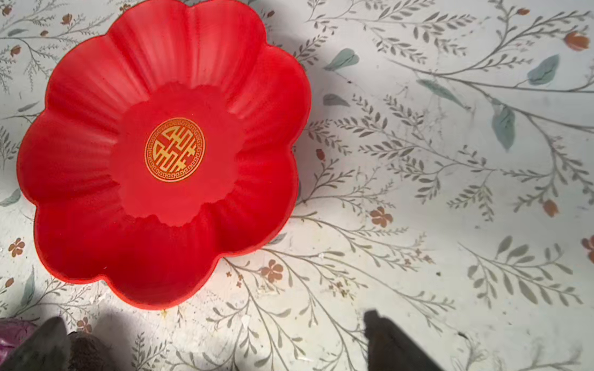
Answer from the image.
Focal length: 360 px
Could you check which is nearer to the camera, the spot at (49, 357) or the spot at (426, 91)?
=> The spot at (49, 357).
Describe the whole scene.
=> A bright red, scalloped dish with a round gold emblem at its center sits on a white surface patterned with leafy branches and small flowers. Dark, blurry shapes, likely parts of the gripper, show along the bottom edge. Something dark and something purplish are partly visible in the lower left corner.
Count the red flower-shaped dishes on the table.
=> There is one red flower-shaped dish.
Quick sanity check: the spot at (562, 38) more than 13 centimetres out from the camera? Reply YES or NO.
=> YES.
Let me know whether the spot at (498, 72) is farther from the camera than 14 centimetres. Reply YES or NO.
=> YES.
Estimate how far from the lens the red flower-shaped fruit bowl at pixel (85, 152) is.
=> 31.2 centimetres.
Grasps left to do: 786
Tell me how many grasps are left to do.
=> 786 grasps
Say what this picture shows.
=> The picture shows an empty red flower-shaped dish with a gold emblem on a white surface with a leafy floral pattern.
